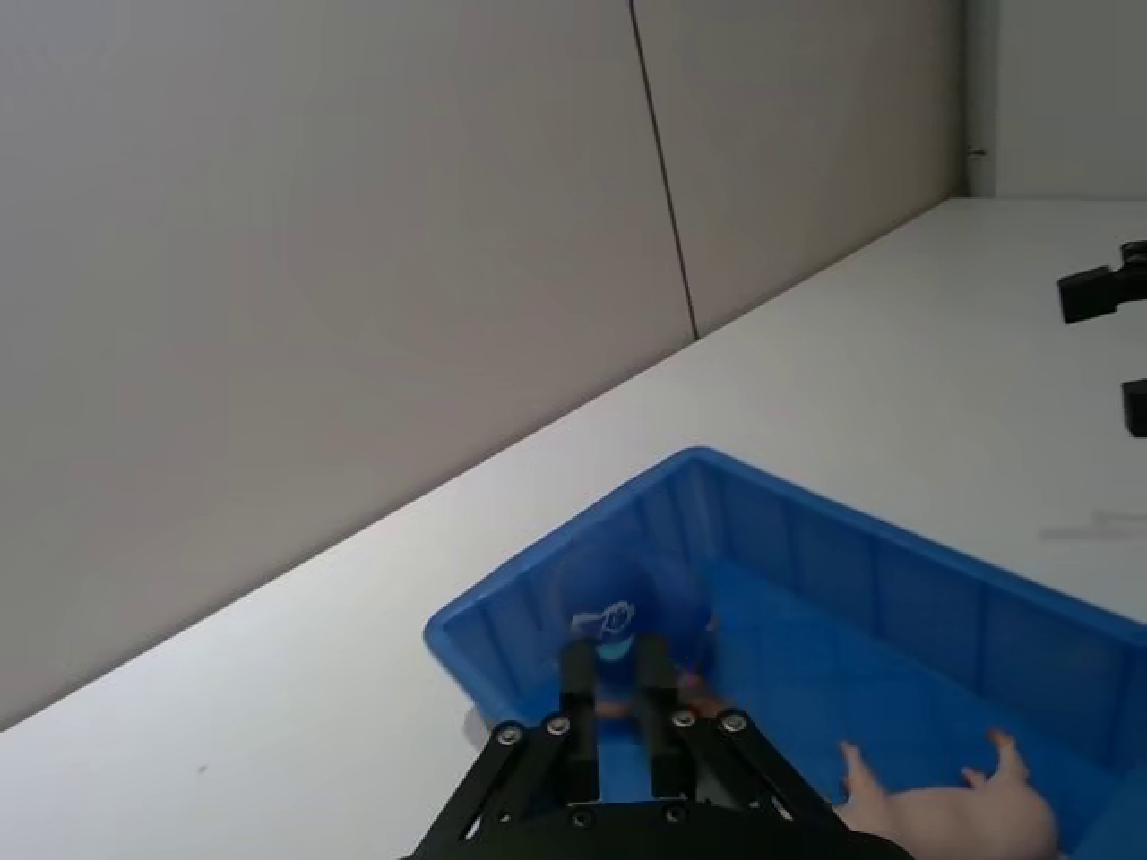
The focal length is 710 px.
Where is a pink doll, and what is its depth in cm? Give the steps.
Position in the image: (936, 814)
Opposite edges: (850, 794), (1040, 794)
Size in pixels = 1040 - 850 = 190 px
True size ≈ 6.0 cm
Depth = focal length * true size / size in pixels = 710 * 6.0 / 190 = 22.4 cm
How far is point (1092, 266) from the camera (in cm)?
59.2
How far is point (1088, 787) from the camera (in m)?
0.251
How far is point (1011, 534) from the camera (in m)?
0.358
